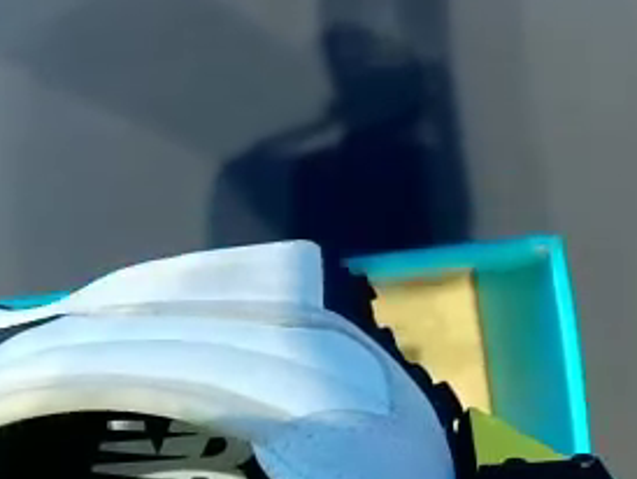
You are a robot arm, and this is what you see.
As seen in the photo, which lies farther from the camera: the spot at pixel 498,363 or the spot at pixel 142,242?
The spot at pixel 142,242
Give me the depth of the spot at pixel 517,59. No need to be exact.
14 in
Please give distance of the spot at pixel 219,182 from the spot at pixel 517,59. No need to be exact.
10 in
does the camera sit more than 8 in from the spot at pixel 575,3
Yes
depth of the spot at pixel 156,140
No need to be exact.
14 in
What depth does the camera see the spot at pixel 408,356 at? No need to be exact.
13 in
